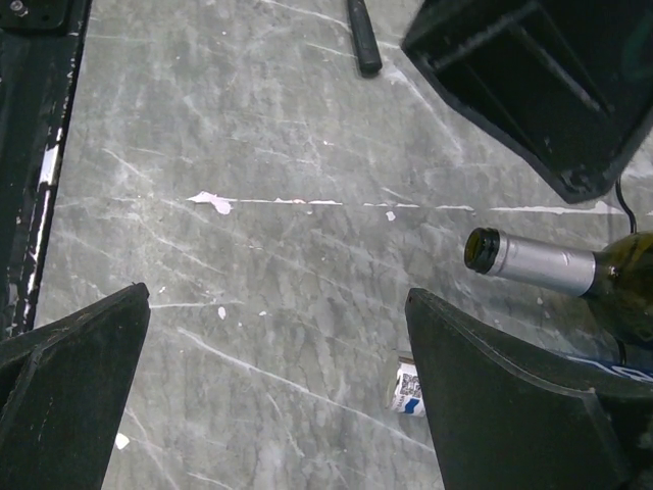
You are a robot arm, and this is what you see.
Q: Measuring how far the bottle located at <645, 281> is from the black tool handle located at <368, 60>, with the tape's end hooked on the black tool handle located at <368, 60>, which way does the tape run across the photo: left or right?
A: right
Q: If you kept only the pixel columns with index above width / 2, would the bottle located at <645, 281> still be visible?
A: yes
